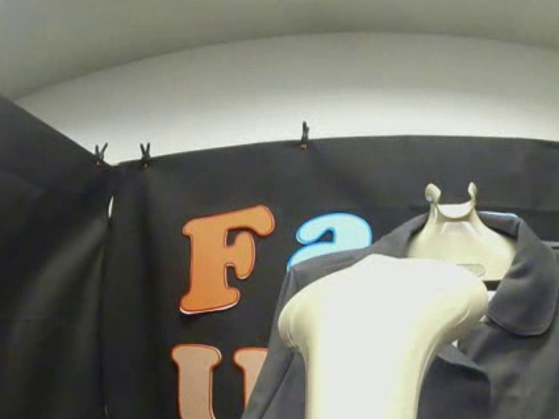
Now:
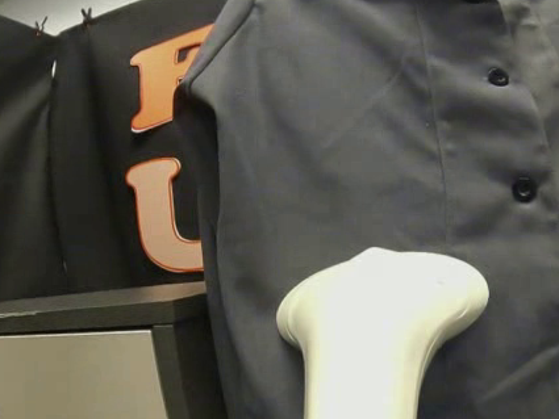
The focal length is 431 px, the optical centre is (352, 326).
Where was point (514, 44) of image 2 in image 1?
out of view
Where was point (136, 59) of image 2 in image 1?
[188, 228]
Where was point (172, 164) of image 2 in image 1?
[214, 354]
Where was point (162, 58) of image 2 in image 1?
[213, 235]
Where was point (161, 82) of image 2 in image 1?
[210, 263]
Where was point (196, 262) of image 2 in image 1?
out of view
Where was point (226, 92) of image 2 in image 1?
out of view
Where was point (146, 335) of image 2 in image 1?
out of view
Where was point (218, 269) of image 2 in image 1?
out of view
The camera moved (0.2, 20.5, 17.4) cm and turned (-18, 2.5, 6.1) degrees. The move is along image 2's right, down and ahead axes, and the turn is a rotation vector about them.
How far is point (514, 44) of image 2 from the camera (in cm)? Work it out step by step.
Match in image 1: out of view, so can't triangulate
Depth by eye: about 23.4 cm
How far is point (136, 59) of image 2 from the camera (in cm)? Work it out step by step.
Match in image 1: (188, 228)
Lens distortion: too large to triangulate
Depth by eye: about 84.3 cm
